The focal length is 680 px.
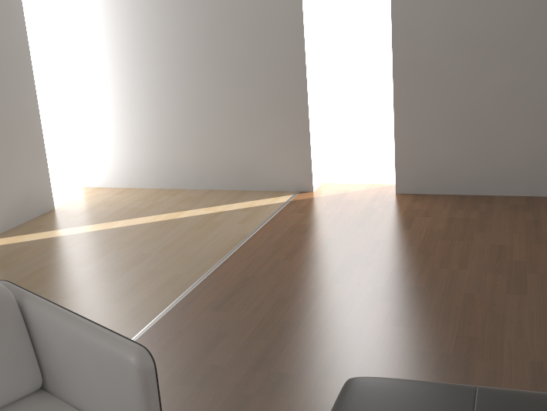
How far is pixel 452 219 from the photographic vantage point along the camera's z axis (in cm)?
483

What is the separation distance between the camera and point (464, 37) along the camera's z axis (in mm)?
5061

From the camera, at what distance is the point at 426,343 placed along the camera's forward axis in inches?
123

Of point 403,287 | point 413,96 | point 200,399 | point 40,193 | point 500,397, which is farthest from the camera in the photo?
point 40,193

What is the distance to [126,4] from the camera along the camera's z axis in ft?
19.3

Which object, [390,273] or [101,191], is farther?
[101,191]

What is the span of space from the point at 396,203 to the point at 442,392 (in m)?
3.28

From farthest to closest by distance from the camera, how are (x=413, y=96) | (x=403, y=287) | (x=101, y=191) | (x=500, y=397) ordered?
(x=101, y=191) > (x=413, y=96) > (x=403, y=287) > (x=500, y=397)

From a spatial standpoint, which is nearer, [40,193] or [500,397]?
[500,397]

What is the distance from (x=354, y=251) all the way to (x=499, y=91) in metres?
1.81

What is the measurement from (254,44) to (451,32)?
159 cm

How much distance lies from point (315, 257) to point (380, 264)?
0.43 metres

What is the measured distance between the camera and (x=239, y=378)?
9.68ft

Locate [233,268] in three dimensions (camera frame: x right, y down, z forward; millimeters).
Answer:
(-245, 385, 4209)

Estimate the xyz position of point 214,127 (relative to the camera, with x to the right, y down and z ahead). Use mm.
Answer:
(-509, -681, 5943)

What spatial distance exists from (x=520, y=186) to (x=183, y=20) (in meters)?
3.06

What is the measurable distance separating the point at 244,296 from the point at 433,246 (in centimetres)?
131

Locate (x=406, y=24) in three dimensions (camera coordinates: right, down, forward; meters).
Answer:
(1.01, -1.38, 5.17)

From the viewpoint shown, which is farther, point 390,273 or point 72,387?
point 390,273

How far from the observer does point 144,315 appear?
364 cm

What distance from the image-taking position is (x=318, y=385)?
9.33 feet

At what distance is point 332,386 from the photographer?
283cm

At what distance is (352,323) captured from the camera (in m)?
3.37
